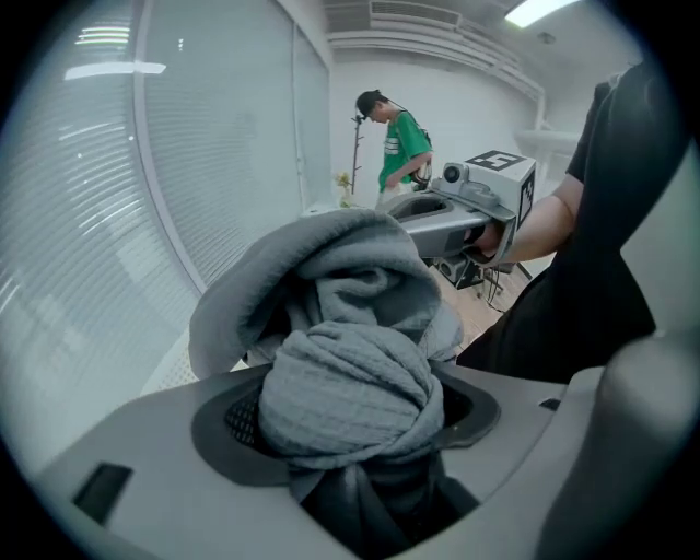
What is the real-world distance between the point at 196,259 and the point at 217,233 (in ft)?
0.454

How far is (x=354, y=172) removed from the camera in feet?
6.128

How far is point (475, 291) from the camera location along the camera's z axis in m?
1.864

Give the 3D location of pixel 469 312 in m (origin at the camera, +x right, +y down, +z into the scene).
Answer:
(1.387, 0.359, 1.644)

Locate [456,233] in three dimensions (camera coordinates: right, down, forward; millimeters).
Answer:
(88, -39, 119)

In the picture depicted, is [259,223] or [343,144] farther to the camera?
[343,144]

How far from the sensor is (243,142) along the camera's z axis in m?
0.535

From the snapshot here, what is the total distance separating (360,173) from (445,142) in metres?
1.176

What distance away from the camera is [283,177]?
3.075ft

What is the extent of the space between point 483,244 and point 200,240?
0.754m

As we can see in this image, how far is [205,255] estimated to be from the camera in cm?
49.6

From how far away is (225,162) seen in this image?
0.486 metres

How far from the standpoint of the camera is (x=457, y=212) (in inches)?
5.01

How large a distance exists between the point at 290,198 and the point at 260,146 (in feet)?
1.432

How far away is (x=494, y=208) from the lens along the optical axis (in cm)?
11.9

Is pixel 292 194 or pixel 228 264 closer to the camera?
pixel 228 264

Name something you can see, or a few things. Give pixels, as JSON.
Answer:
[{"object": "garment", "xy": [350, 384]}]

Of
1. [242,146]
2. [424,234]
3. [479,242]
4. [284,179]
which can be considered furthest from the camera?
[284,179]
